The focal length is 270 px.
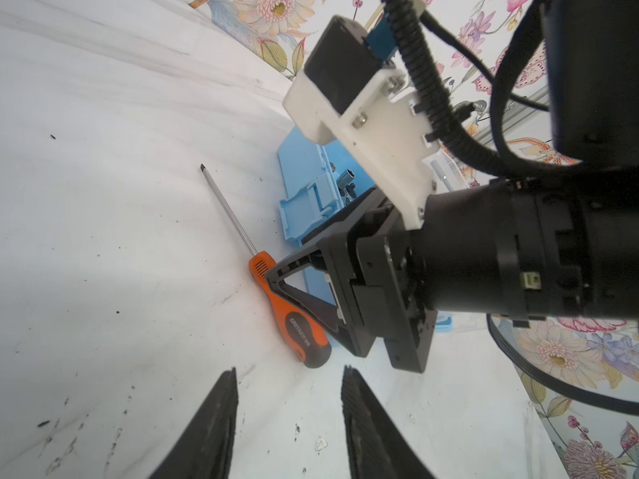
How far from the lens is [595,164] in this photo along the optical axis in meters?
0.093

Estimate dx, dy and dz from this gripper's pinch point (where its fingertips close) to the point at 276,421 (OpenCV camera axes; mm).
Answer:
(-21, 75, 101)

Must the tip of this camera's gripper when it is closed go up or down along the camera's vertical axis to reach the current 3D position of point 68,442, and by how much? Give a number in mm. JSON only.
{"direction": "down", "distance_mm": 42}

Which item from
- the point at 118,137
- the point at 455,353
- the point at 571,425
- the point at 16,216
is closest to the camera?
the point at 16,216

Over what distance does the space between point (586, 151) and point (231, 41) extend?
48.0 centimetres

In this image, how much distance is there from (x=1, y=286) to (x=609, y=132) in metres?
0.253

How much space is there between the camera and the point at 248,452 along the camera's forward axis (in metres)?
0.174

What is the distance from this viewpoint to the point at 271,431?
0.190 m

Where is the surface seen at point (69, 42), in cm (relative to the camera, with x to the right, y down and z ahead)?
(-21.9, -16.2, 20.9)

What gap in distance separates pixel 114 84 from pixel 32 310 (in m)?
0.195

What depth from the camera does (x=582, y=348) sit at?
0.621 m

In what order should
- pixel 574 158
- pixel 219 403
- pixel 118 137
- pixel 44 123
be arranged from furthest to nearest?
pixel 118 137 → pixel 44 123 → pixel 574 158 → pixel 219 403

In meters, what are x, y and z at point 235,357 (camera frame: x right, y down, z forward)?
(-0.063, 0.081, 0.194)

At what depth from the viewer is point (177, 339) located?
17.1 centimetres

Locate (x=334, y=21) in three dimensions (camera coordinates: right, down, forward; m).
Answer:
(0.006, -0.087, 0.113)

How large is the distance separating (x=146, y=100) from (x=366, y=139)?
0.234m

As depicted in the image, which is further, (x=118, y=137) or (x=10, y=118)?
(x=118, y=137)

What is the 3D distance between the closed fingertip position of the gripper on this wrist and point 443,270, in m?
0.080

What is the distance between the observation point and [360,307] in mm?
125

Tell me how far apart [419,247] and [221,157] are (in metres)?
0.229

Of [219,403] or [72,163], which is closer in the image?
[219,403]

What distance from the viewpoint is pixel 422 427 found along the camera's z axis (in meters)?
0.312

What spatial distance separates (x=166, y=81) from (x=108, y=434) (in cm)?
29.6

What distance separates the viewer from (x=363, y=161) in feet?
0.412

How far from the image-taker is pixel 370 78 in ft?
0.381

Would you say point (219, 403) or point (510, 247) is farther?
point (510, 247)

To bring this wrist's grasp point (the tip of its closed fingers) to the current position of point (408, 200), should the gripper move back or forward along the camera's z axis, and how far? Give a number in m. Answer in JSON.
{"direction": "forward", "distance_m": 0.029}
